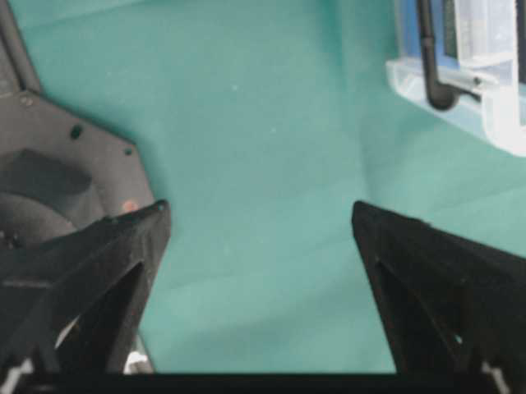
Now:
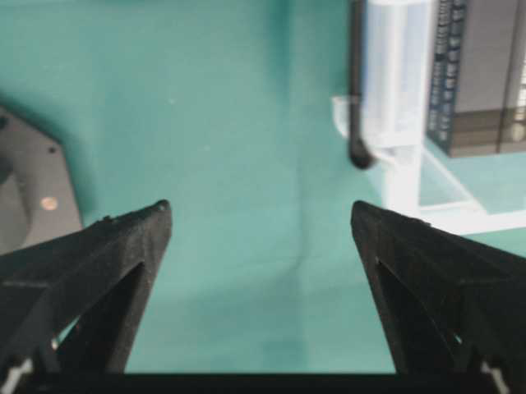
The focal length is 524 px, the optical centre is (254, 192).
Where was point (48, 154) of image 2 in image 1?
[125, 157]
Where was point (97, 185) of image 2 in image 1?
[171, 185]
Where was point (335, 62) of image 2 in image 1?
[384, 27]
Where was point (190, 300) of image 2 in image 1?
[271, 292]
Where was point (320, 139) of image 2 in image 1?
[378, 105]
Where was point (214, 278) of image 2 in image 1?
[292, 265]
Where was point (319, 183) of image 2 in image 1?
[382, 150]
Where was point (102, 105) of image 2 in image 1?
[169, 102]
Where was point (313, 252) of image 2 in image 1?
hidden
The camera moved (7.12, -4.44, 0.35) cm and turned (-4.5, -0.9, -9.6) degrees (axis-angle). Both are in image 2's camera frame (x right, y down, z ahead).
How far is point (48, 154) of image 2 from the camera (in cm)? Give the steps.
In image 1: (125, 157)
Lens distortion: small
Without the rotation = (125, 157) rotated by (4.5, 0.9, 9.6) degrees = (144, 95)
Parallax in x = 144 - 48 = 96 px
Pixels from centre = 144 - 254 = -110 px
Depth = (focal length * move right - pixels from centre * move ahead) / parallax = (524 * 7.12 - (-110) * 0.35) / 96 = (3730.88 - (-38.5)) / 96 = 3769.38 / 96 = 39.3 cm
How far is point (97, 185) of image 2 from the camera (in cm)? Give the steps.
In image 1: (171, 185)
Lens distortion: small
Without the rotation = (171, 185) rotated by (4.5, 0.9, 9.6) degrees = (185, 131)
Parallax in x = 185 - 97 = 88 px
Pixels from centre = 185 - 254 = -69 px
Depth = (focal length * move right - pixels from centre * move ahead) / parallax = (524 * 7.12 - (-69) * 0.35) / 88 = (3730.88 - (-24.15)) / 88 = 3755.03 / 88 = 42.7 cm
